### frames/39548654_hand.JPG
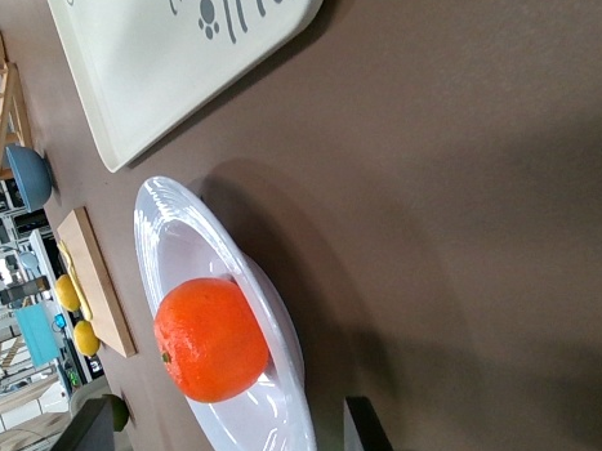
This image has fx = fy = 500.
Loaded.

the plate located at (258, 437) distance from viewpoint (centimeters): 31.9
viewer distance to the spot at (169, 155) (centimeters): 35.8
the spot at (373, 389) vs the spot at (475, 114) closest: spot at (475, 114)
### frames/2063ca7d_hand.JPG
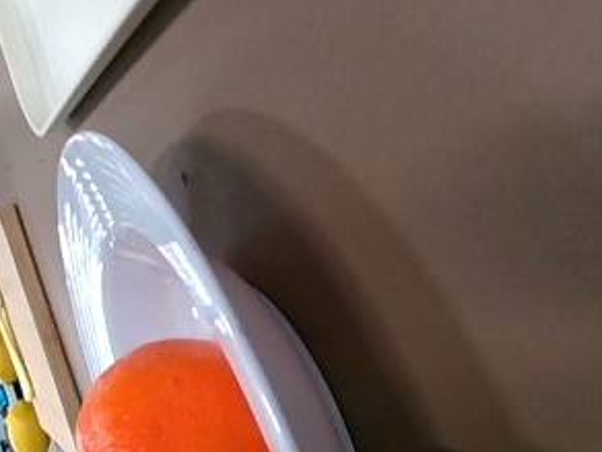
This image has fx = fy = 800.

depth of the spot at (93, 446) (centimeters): 21.3
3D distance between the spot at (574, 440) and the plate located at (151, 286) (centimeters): 17.1
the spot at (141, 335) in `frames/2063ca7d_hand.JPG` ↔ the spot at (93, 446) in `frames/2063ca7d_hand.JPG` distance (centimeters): 8.2
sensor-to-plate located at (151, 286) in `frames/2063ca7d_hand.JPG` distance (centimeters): 27.4
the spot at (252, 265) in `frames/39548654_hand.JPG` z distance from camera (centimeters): 28.3
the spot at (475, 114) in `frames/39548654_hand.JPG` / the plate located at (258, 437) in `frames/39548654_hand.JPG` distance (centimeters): 25.4
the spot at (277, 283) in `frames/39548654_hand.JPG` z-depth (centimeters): 27.8
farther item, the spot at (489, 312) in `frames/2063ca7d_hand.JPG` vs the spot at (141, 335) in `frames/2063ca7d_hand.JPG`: spot at (141, 335) in `frames/2063ca7d_hand.JPG`
